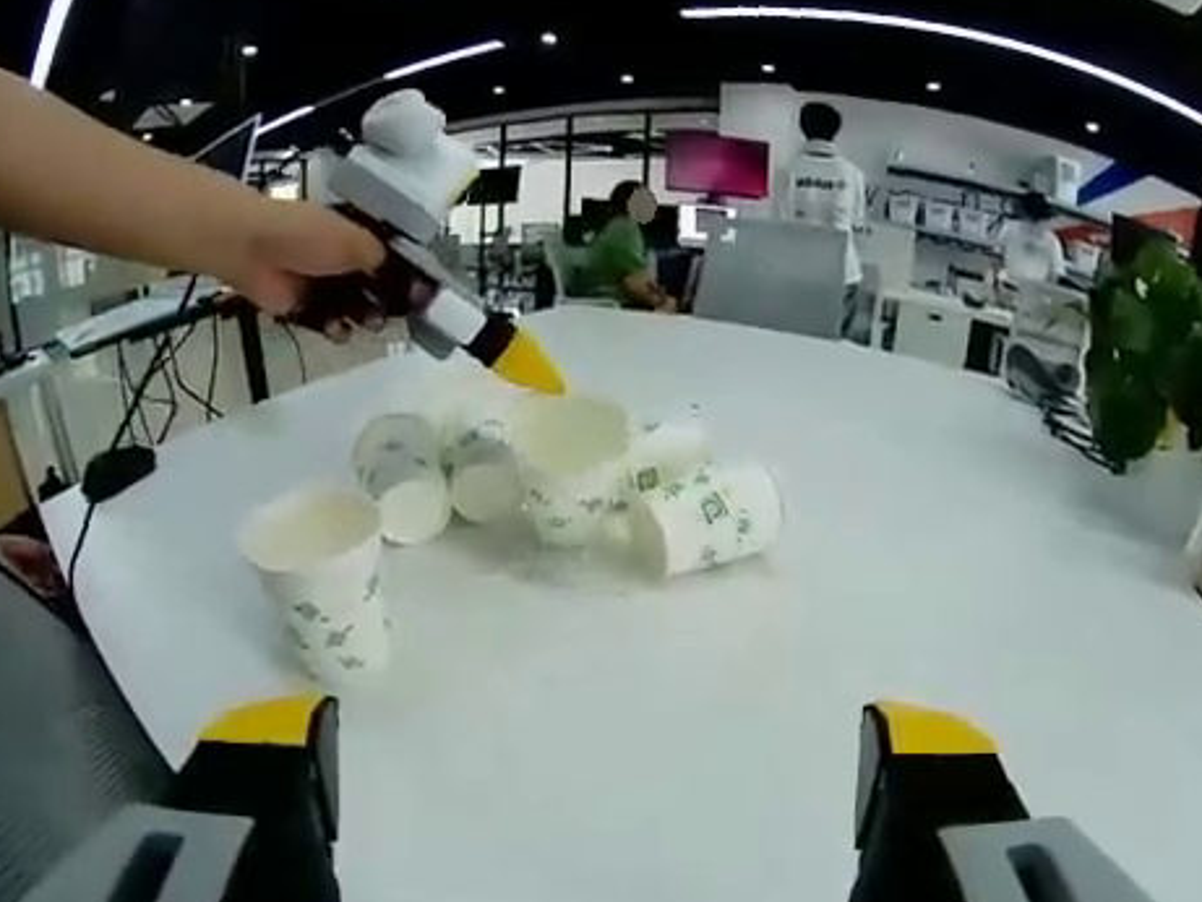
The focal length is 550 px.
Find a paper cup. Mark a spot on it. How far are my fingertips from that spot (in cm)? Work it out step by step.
Where the fingertips would meet: pixel (641, 667), depth ~ 12.8 cm
Paper cup: pixel (710, 517), depth ~ 32.0 cm
Ahead = object depth - fingertip depth = 32.0 - 12.8 = 19.2 cm
Right of the fingertips ~ 5.7 cm
Down from the fingertips ~ -1.2 cm
Distance = sqrt(ahead**2 + right**2 + down**2) = sqrt(19.2**2 + 5.7**2 + (-1.2)**2) = 20.1 cm
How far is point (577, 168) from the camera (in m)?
5.098
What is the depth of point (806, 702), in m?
0.239
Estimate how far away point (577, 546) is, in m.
0.362
